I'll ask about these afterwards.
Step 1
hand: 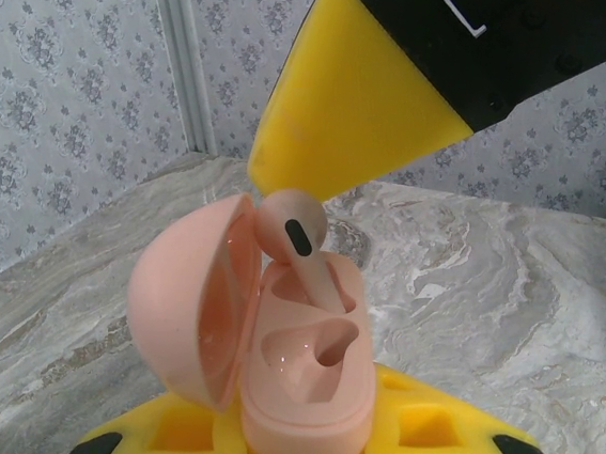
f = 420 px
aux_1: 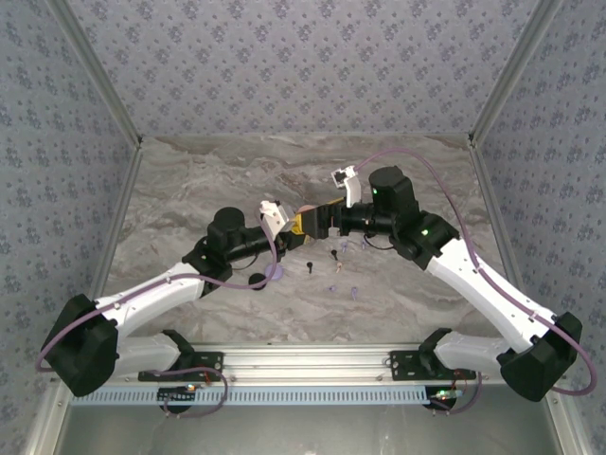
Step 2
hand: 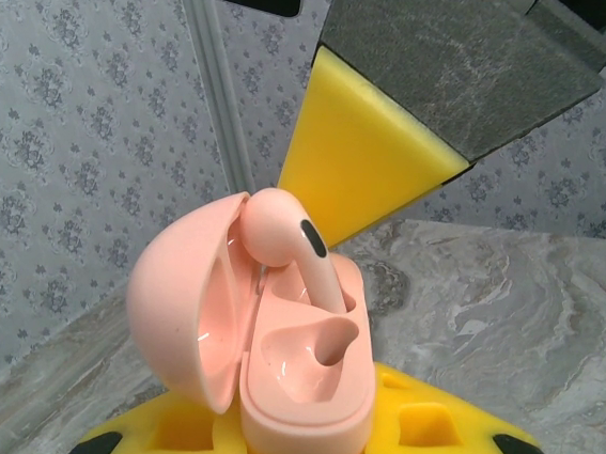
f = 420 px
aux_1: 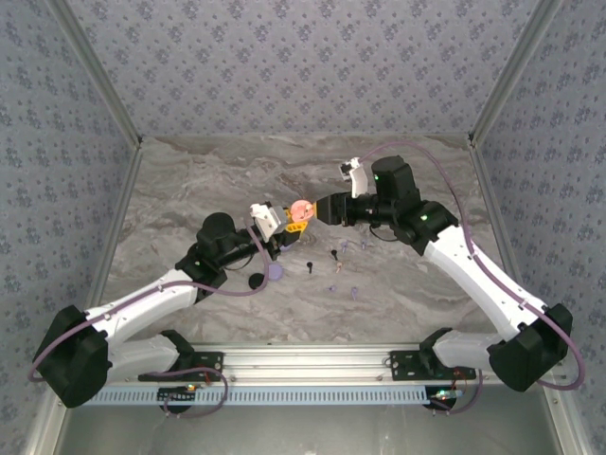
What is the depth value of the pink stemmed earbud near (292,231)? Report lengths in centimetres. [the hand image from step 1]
Maybe 8 centimeters.
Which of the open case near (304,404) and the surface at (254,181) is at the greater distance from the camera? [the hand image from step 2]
The surface at (254,181) is more distant.
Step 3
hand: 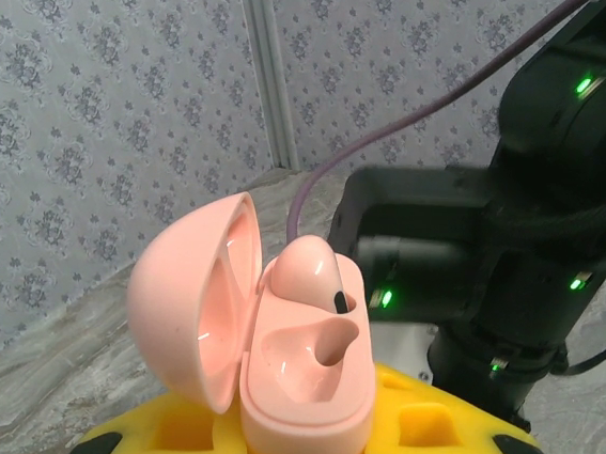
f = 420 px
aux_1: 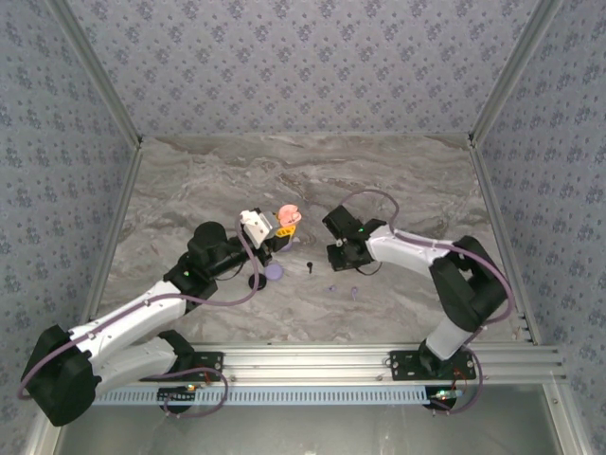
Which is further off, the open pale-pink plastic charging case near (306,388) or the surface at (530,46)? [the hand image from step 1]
Farther: the surface at (530,46)
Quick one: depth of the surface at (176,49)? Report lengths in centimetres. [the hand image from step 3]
About 67 centimeters from the camera.
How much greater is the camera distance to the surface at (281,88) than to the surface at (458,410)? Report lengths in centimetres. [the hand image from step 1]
The surface at (281,88) is farther by 4 centimeters.
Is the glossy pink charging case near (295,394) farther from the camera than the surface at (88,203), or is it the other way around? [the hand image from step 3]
It would be the surface at (88,203).
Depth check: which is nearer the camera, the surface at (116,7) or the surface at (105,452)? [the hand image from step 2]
It looks like the surface at (105,452) is nearer.
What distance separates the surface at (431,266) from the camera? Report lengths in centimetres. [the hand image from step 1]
Its depth is about 49 centimeters.
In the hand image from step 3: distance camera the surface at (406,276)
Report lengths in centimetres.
Its depth is about 17 centimeters.
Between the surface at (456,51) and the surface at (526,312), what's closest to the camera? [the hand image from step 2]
The surface at (456,51).
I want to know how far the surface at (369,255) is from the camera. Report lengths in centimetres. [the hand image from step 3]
17 centimeters, roughly.
